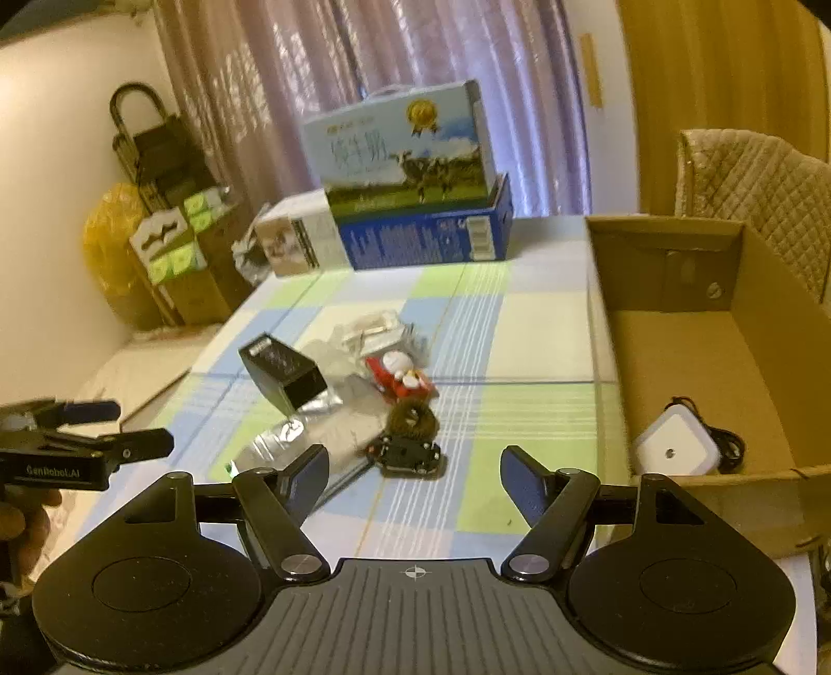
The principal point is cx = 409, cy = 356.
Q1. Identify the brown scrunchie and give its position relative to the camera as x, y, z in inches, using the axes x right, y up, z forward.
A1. (0.0, -2.3, 15.1)

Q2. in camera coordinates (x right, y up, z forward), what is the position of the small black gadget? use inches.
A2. (-0.1, -3.4, 13.5)

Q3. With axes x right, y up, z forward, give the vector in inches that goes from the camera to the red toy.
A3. (-0.5, -0.7, 16.0)

